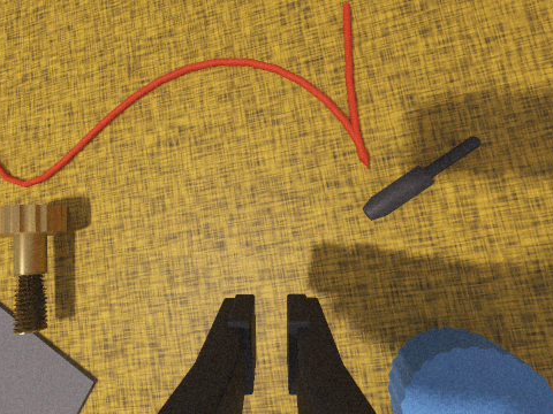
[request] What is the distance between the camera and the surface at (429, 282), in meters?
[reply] roughly 0.15 m
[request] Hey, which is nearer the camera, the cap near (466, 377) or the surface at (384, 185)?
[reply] the cap near (466, 377)
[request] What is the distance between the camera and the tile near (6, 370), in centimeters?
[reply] roughly 19 cm
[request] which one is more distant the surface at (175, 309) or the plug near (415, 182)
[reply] the surface at (175, 309)
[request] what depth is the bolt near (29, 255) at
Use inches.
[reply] roughly 7 in
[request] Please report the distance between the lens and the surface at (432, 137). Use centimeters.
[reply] roughly 16 cm
